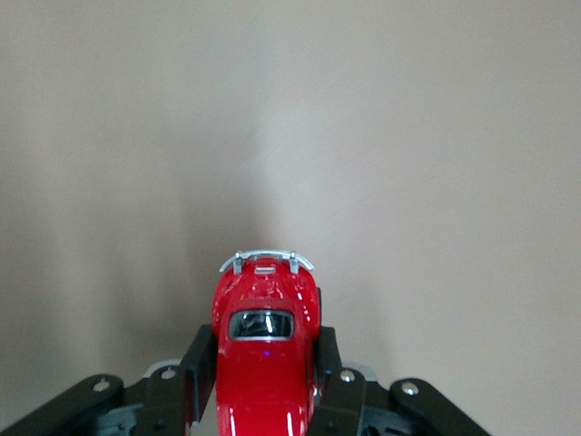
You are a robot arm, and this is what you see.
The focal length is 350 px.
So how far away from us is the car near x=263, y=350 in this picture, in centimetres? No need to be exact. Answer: 13 cm.
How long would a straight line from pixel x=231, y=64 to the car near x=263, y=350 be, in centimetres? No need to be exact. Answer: 19 cm.
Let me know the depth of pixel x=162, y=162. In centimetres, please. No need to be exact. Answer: 23 cm.
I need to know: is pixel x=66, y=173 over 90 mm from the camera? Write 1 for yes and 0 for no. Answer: 1
